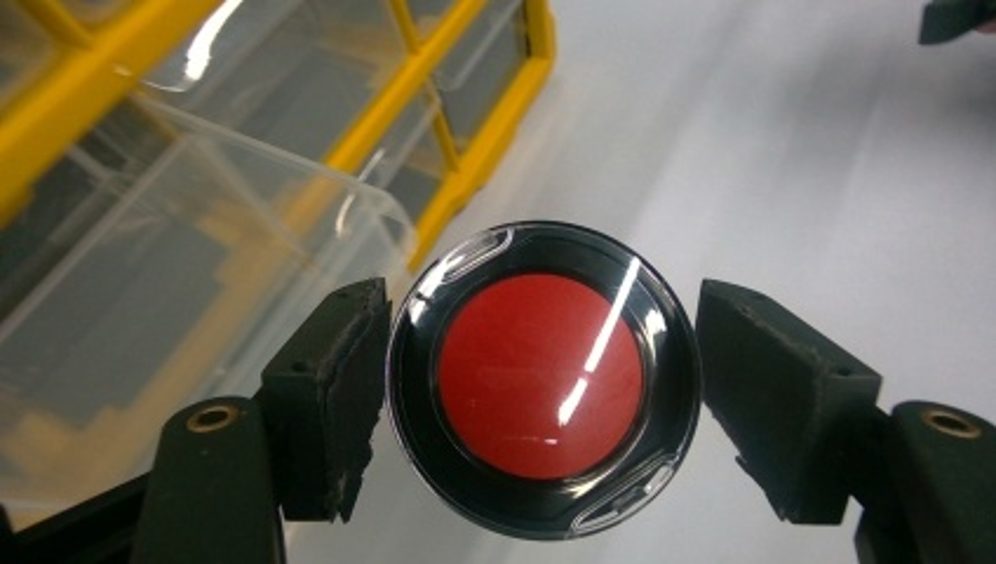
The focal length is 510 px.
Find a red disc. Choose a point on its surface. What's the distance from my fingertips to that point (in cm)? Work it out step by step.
Where the fingertips would meet: at (541, 316), depth ~ 11.4 cm
Red disc: at (541, 372), depth ~ 8.3 cm
Ahead = object depth - fingertip depth = 8.3 - 11.4 = -3.1 cm
Right of the fingertips ~ -0.3 cm
Down from the fingertips ~ 0.7 cm
Straight-line distance = sqrt(ahead**2 + right**2 + down**2) = sqrt((-3.1)**2 + (-0.3)**2 + 0.7**2) = 3.2 cm
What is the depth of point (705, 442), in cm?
27.3
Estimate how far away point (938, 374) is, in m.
0.27
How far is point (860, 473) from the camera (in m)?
0.07
